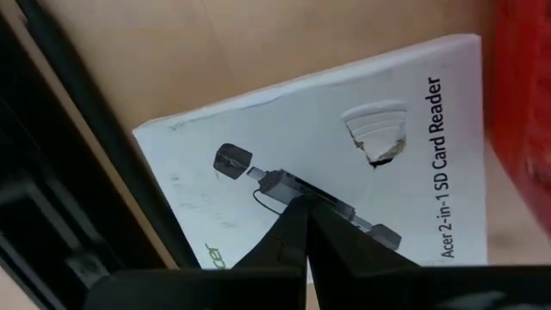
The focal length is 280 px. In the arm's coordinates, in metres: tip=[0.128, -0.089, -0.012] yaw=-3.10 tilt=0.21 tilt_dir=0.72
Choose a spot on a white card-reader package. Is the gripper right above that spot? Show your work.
White card-reader package: at (344, 155)
Where the gripper would land: (304, 200)
Offset right in the picture ~ 0.014 m
Offset up in the picture ~ 0.021 m
Picture right, in the arm's axes = (cos(yaw), sin(yaw)) = (cos(-3.10), sin(-3.10)) = (-0.999, -0.042)
Picture up, in the arm's axes = (-sin(yaw), cos(yaw)) = (0.042, -0.999)
Move = offset right * picture right + offset up * picture up = 0.014 * (-0.999, -0.042) + 0.021 * (0.042, -0.999) = (-0.013, -0.022) m
Goal = tip + move = (0.128, -0.089) + (-0.013, -0.022) = (0.115, -0.111) m
Length of the move = sqrt((-0.013)**2 + (-0.022)**2) = 0.026 m
Lined up (within 0.02 m)? 0.026 >= 0.02, so no
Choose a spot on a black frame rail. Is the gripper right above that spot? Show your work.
Black frame rail: at (77, 147)
Where the gripper would land: (304, 200)
Offset right in the picture ~ -0.096 m
Offset up in the picture ~ 0.018 m
Picture right, in the arm's axes = (cos(yaw), sin(yaw)) = (cos(-3.10), sin(-3.10)) = (-0.999, -0.042)
Picture up, in the arm's axes = (-sin(yaw), cos(yaw)) = (0.042, -0.999)
Move = offset right * picture right + offset up * picture up = -0.096 * (-0.999, -0.042) + 0.018 * (0.042, -0.999) = (0.097, -0.014) m
Goal = tip + move = (0.128, -0.089) + (0.097, -0.014) = (0.225, -0.103) m
Length of the move = sqrt(0.097**2 + (-0.014)**2) = 0.098 m
Lined up (within 0.02 m)? 0.098 >= 0.02, so no
